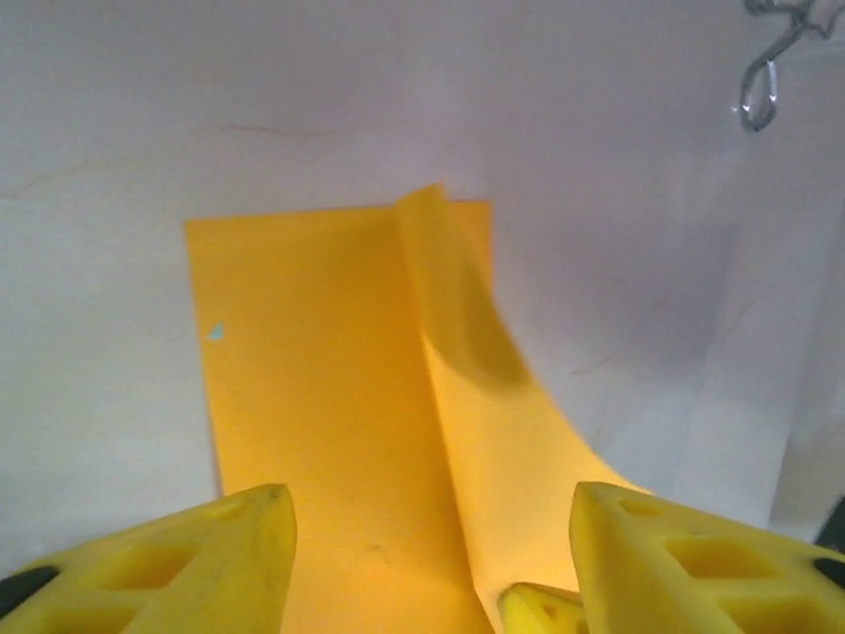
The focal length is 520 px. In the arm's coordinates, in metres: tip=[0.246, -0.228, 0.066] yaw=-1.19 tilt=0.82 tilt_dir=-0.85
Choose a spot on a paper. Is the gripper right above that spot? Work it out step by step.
Paper: at (371, 386)
Going straight down, the gripper lands at: (284, 428)
Gap right in the picture ≈ 0.027 m
Gap up in the picture ≈ 0.004 m
Picture right, in the arm's axes = (cos(yaw), sin(yaw)) = (cos(-1.19), sin(-1.19)) = (0.372, -0.928)
Picture up, in the arm's axes = (-sin(yaw), cos(yaw)) = (0.928, 0.372)
Move = gap right × picture right + gap up × picture up = 0.027 × (0.372, -0.928) + 0.004 × (0.928, 0.372) = (0.014, -0.024) m
Target = tip + move = (0.246, -0.228) + (0.014, -0.024) = (0.260, -0.252) m
Length of the move = √(0.014² + (-0.024)²) = 0.028 m
Lined up (within 0.02 m)? 0.028 ≥ 0.02, so no
